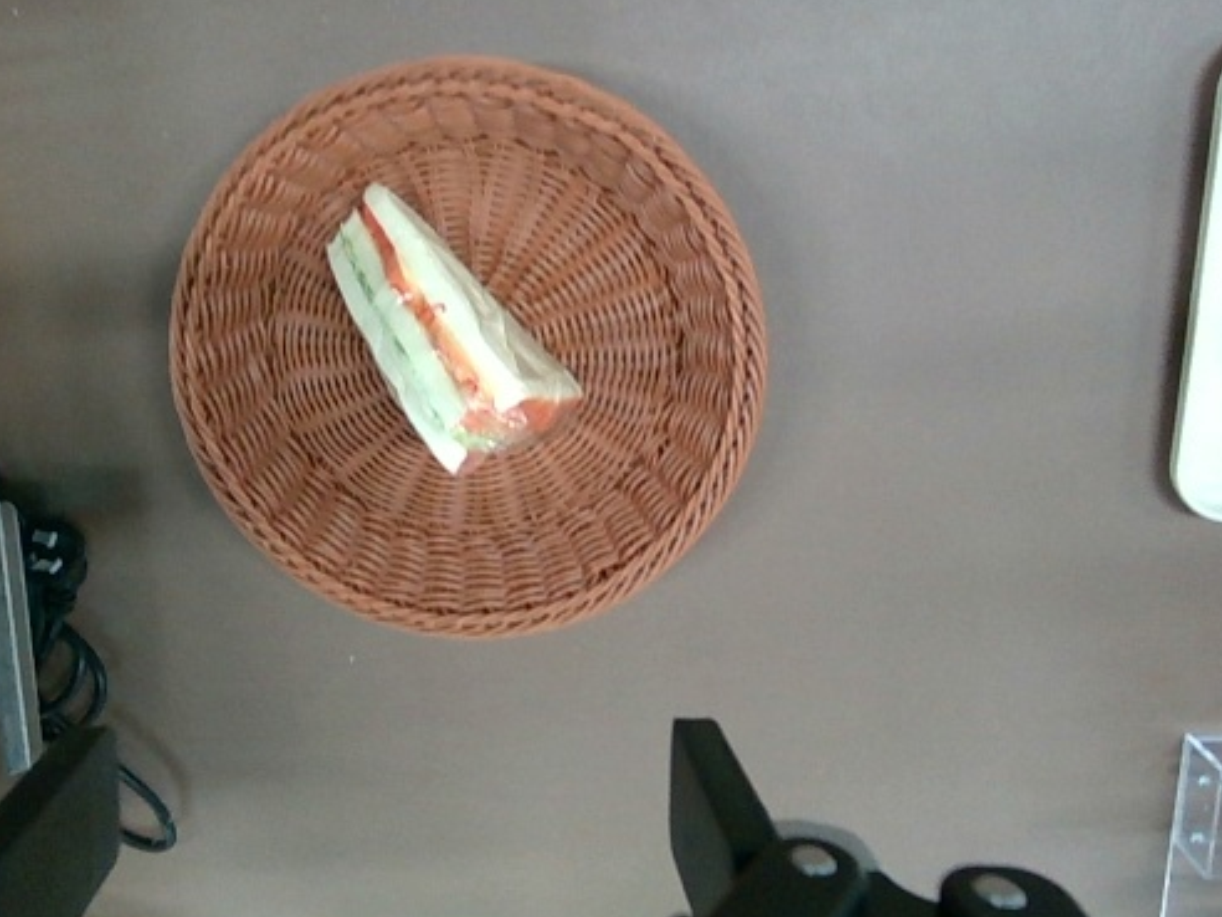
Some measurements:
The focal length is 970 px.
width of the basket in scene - 29.0 centimeters
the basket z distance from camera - 50.2 centimeters
